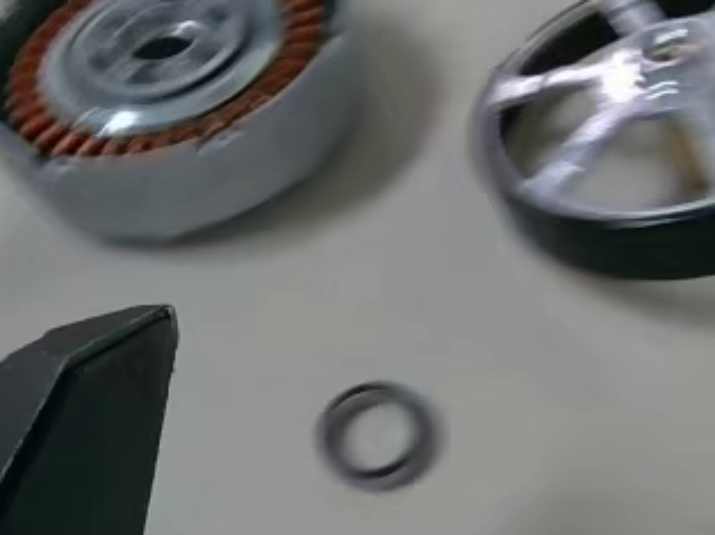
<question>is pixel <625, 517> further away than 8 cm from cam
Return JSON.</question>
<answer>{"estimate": true}</answer>
